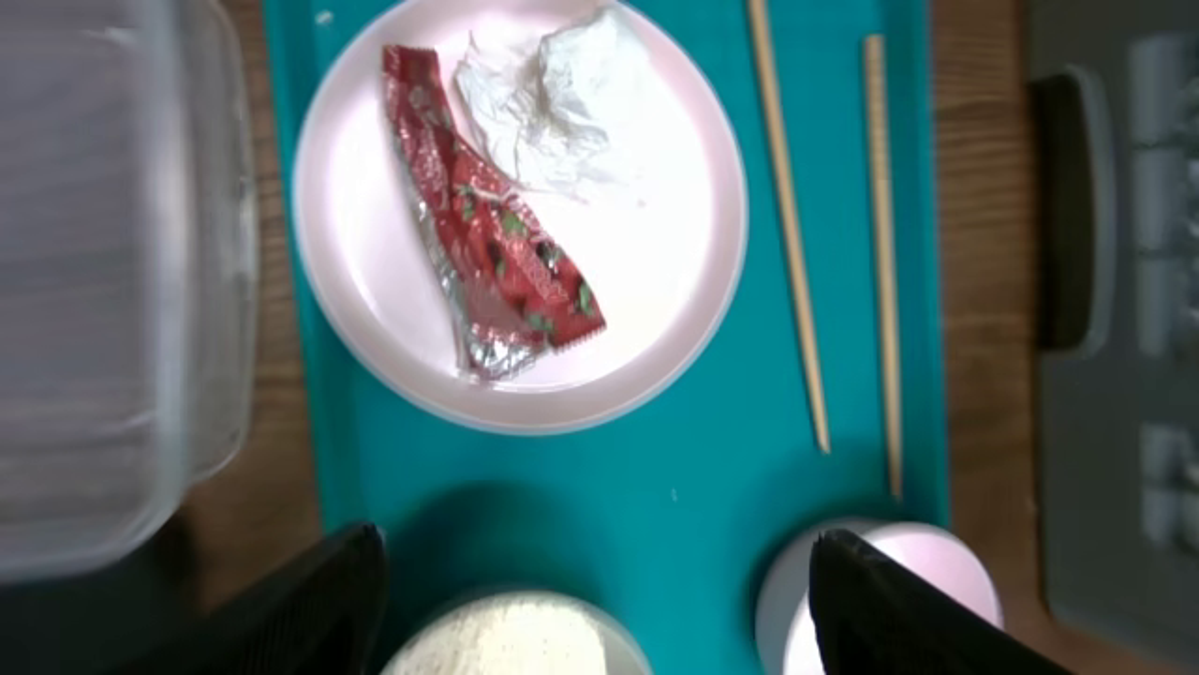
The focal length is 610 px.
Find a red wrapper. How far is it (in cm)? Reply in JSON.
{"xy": [531, 308], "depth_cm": 25.3}
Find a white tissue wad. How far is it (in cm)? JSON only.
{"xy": [551, 90], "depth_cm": 23.4}
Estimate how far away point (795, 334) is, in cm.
30.8
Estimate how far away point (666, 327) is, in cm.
28.2
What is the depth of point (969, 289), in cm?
34.0
